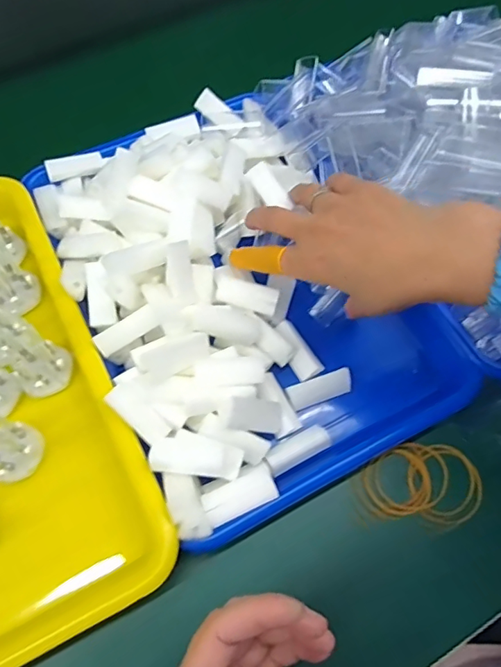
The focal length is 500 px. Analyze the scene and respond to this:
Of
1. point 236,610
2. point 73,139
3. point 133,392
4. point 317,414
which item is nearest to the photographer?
point 236,610

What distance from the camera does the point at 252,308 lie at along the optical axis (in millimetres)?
374

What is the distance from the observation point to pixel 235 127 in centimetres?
43.9

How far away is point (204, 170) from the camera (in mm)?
381

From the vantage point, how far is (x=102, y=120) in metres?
2.094

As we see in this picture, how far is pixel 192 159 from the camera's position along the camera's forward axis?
378 millimetres

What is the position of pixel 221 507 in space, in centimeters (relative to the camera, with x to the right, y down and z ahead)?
(-1.8, 10.7, 30.9)

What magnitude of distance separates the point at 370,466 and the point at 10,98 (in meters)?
1.950

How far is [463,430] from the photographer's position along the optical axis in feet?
1.260

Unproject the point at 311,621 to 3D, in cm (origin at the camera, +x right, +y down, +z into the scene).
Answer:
(2.9, 13.5, 23.5)

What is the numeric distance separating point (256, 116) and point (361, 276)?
230mm

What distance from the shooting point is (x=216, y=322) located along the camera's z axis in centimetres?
35.8

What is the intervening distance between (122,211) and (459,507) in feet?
1.058

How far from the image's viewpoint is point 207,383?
326mm

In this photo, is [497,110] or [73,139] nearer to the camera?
[497,110]

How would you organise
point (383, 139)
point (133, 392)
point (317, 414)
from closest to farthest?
point (133, 392), point (317, 414), point (383, 139)

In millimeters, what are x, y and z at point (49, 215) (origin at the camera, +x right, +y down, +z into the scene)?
(-162, -95, 406)

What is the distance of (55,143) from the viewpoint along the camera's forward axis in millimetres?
2042

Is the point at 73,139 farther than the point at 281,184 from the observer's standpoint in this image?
Yes

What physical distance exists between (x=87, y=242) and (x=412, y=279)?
0.803 ft

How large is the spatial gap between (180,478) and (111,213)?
0.207 meters

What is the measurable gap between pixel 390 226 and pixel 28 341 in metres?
0.251

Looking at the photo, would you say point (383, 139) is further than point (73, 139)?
No
